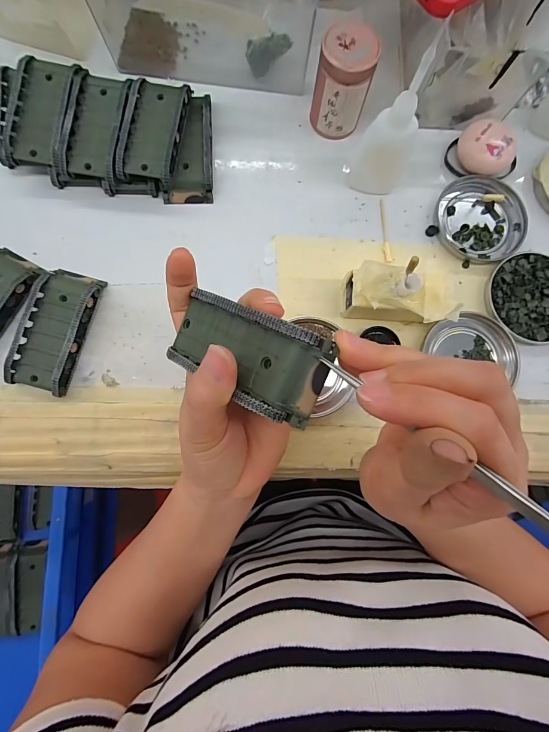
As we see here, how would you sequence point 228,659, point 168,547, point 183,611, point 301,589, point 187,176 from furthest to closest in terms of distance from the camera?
1. point 187,176
2. point 183,611
3. point 168,547
4. point 301,589
5. point 228,659

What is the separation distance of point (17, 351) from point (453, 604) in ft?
1.12

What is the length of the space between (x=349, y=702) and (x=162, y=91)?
0.43m

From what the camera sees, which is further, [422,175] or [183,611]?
[422,175]

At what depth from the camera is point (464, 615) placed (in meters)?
0.19

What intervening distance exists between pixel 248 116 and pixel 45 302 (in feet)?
0.80

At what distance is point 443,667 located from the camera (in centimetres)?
17.2

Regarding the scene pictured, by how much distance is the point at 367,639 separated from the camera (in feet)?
0.60

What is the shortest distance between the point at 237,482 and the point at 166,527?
0.233ft

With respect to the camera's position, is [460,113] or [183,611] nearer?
[183,611]

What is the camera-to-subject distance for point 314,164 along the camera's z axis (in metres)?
0.31

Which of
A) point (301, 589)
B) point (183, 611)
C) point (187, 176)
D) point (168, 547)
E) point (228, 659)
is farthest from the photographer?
point (187, 176)

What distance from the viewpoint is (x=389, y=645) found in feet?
0.59

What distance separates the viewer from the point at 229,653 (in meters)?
0.17

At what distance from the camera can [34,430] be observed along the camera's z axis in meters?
0.26

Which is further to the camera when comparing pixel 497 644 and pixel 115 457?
pixel 115 457

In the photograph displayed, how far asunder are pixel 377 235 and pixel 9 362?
31.4cm

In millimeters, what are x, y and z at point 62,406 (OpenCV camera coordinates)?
(-165, 32, 268)

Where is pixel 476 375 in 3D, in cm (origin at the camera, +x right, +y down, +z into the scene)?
(7.7, 0.4, 13.0)

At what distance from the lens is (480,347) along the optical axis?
292 mm

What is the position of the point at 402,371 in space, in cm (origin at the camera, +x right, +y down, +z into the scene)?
(5.2, 0.2, 14.1)

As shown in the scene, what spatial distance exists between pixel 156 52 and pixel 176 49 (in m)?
0.02

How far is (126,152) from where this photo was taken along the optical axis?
0.28 m
